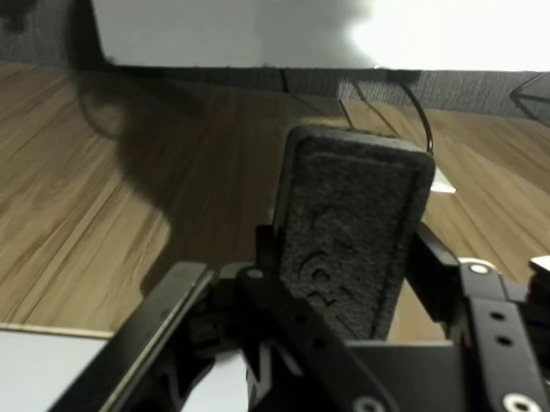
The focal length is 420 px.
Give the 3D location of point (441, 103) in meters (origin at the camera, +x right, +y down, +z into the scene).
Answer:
(0.451, -0.280, 1.148)

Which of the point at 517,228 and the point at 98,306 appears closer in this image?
the point at 98,306

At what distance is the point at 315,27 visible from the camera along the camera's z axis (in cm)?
21.2

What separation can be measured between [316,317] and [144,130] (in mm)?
807

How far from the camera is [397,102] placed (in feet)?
3.778

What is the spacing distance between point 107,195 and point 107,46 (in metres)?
0.434

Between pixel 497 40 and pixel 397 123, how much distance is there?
0.819 metres

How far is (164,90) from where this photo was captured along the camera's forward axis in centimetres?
105.2

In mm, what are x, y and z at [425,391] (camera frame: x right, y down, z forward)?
(30, 36, 83)

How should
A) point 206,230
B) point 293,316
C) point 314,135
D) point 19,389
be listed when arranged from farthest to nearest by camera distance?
point 206,230 → point 19,389 → point 314,135 → point 293,316

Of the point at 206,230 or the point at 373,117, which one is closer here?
the point at 206,230

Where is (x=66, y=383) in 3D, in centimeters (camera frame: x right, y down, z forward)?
(-17.8, 15.1, 35.6)

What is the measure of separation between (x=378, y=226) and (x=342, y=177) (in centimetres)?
2.4

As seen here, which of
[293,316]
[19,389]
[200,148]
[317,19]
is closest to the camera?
[293,316]

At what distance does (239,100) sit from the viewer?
1.047 metres

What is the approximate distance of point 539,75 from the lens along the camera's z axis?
1.106 m

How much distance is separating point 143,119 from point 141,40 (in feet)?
2.325

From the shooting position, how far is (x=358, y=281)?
162 millimetres

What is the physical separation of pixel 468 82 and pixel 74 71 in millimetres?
1049

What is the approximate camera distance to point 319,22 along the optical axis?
210mm

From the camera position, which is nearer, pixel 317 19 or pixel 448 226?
pixel 317 19

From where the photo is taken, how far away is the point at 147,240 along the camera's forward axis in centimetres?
53.2

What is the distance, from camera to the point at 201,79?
114.1 centimetres
